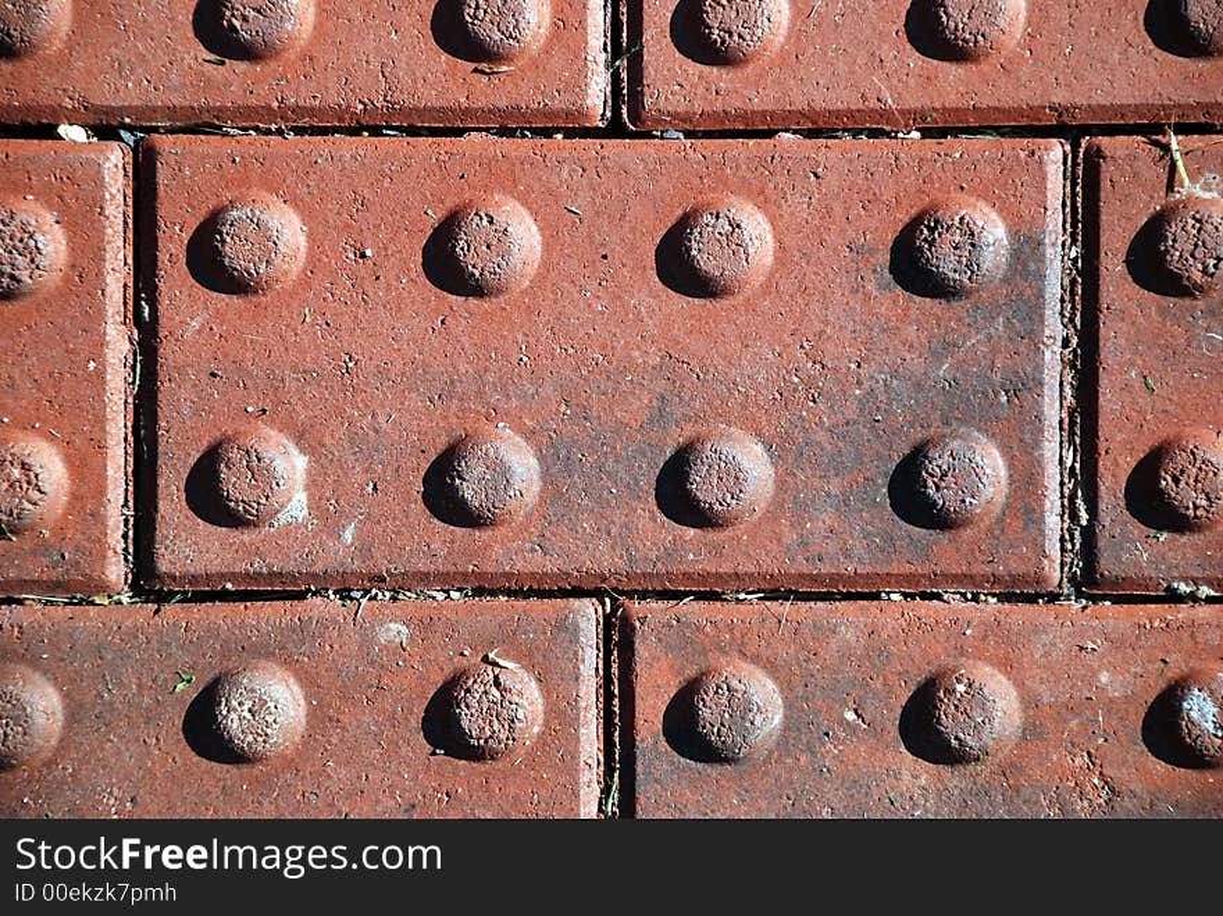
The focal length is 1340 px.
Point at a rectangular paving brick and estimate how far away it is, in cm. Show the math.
Pixel: (602, 359)
Edges: (157, 359), (1054, 366)
Size in the image = sqrt((1054 - 157)^2 + (366 - 359)^2) = 897 px
True size: about 19.6 cm
Distance from the camera = focal length * true size / size in the image = 1340 * 19.6 / 897 = 29.3 cm
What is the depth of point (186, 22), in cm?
29.2
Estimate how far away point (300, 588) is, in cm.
29.8
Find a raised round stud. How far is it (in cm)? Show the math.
Pixel: (966, 715)
Edges: (916, 730), (1018, 698)
Size in the image = sqrt((1018 - 916)^2 + (730 - 698)^2) = 107 px
True size: about 2.3 cm
Distance from the camera = focal length * true size / size in the image = 1340 * 2.3 / 107 = 28.8 cm
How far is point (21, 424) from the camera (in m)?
0.294
